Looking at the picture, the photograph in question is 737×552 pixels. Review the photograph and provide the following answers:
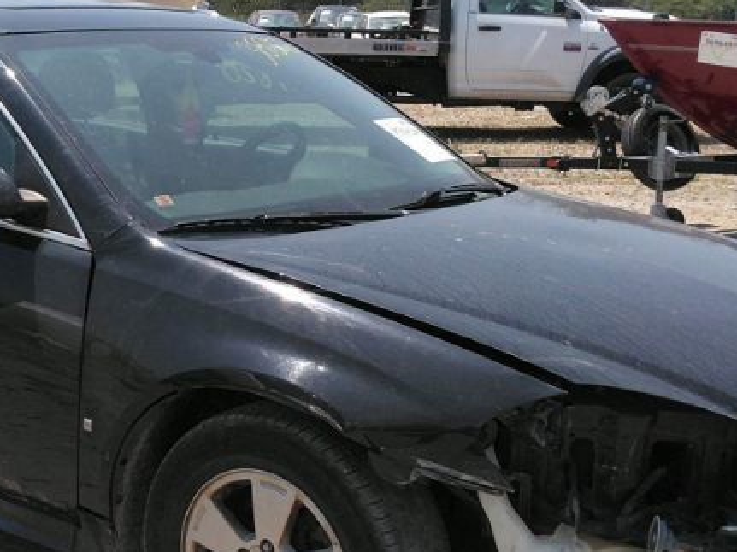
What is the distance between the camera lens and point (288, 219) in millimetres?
3692

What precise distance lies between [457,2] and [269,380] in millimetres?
14549

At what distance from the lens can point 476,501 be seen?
3.08 meters

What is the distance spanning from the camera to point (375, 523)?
9.74 ft

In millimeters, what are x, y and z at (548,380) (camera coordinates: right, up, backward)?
(381, -225, -2949)

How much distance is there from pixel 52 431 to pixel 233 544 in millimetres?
631

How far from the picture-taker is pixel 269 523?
313 cm

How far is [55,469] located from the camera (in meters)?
3.49

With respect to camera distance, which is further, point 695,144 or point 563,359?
point 695,144

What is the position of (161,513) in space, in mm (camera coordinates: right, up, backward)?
(-512, -590, -3289)

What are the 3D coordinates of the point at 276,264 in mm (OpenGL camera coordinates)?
(-229, 29, -3327)

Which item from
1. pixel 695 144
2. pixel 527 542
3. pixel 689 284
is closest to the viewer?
pixel 527 542

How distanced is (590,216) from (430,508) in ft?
5.16

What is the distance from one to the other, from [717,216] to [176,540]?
30.5ft

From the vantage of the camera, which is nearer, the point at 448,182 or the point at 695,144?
the point at 448,182

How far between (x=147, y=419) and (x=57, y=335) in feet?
1.18

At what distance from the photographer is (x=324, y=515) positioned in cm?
304

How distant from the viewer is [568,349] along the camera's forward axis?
304cm

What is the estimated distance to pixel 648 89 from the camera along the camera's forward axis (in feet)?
39.0

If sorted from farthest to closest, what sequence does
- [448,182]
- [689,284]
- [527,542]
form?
[448,182] → [689,284] → [527,542]

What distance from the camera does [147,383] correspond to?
327cm

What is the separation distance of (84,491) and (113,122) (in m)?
1.06

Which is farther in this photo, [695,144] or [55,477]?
[695,144]
